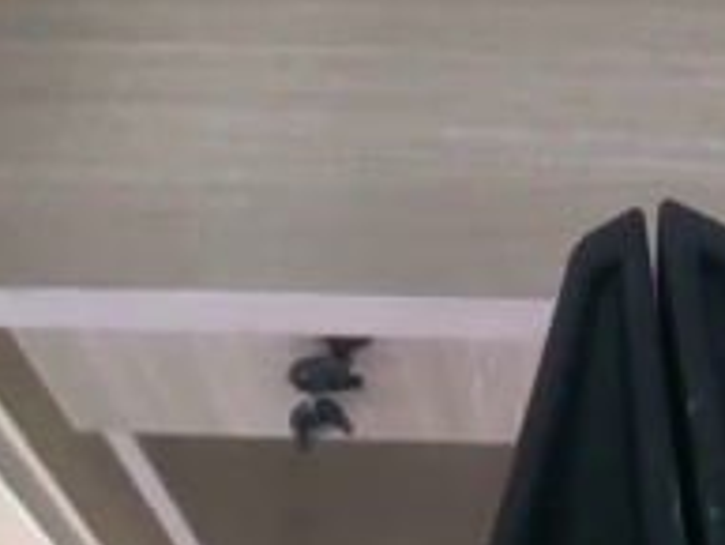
range to the small dark lock at (321, 377) (cm): 51
the surface at (448, 456) depth (from camera) (cm): 109
camera proximity the surface at (482, 306) vs the surface at (287, 498): surface at (482, 306)
depth at the surface at (28, 54) (cm): 56
